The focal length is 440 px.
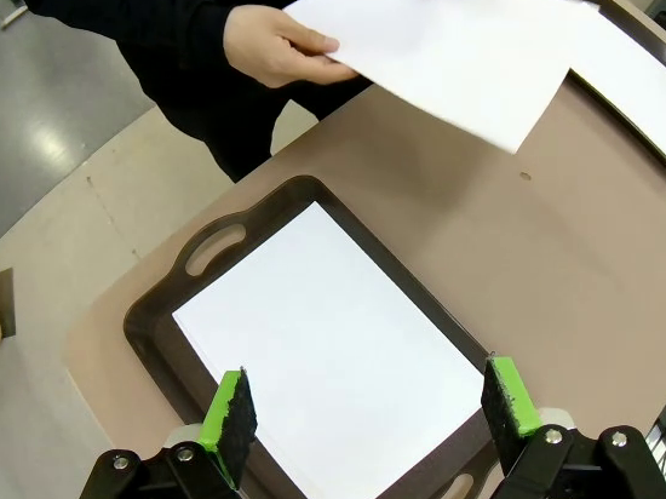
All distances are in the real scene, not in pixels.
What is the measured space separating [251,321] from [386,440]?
197 mm

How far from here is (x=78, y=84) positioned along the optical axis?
178.8cm

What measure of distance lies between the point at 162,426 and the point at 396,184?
40.4 centimetres

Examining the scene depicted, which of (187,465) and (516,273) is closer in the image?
(187,465)

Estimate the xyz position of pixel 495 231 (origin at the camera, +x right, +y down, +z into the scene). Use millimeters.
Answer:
(200, -21, 512)

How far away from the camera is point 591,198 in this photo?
0.524 meters

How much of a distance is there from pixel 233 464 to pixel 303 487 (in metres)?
0.364

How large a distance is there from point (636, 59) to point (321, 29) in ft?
1.998

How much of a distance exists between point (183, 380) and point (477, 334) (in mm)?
336

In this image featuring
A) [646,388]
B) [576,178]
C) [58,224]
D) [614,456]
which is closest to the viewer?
[614,456]

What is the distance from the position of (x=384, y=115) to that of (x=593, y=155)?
1.027 ft

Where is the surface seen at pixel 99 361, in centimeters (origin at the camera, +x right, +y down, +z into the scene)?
(-28.6, 13.9, 47.3)

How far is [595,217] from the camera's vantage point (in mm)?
514

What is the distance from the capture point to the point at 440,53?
363 millimetres

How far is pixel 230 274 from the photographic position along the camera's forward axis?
49.7 centimetres

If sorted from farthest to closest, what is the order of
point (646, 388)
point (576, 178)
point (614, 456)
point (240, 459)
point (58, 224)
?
1. point (58, 224)
2. point (576, 178)
3. point (646, 388)
4. point (240, 459)
5. point (614, 456)

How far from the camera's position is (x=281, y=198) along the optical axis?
512 millimetres

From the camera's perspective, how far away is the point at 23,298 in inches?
56.58

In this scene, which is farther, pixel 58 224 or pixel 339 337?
pixel 58 224

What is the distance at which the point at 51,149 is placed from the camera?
5.464 ft

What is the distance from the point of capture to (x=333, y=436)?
17.17 inches

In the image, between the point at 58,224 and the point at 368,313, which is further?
the point at 58,224

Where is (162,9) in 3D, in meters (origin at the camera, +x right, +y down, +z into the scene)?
(-0.174, -0.243, 0.374)
